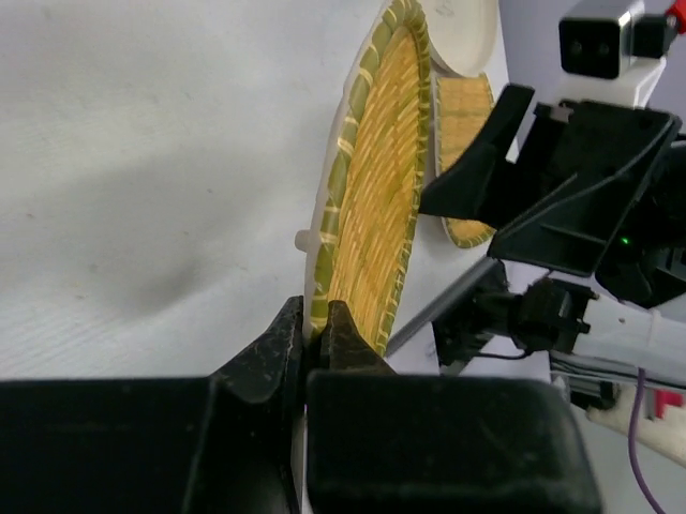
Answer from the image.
The camera is separated from the surface at (361, 303) by 206 mm.
The distance from the camera to the surface at (50, 205) comes out to 251 mm.
The depth of the surface at (158, 239) is 297 mm.
The segment joining the surface at (50, 205) and the surface at (590, 162) has a length of 324 mm.
The distance from the camera to the surface at (283, 152) exceeds that to the surface at (368, 56) by 252 mm.
The distance between the lens and the surface at (590, 162) is 247 mm.
The depth of the surface at (268, 79) is 353 mm.
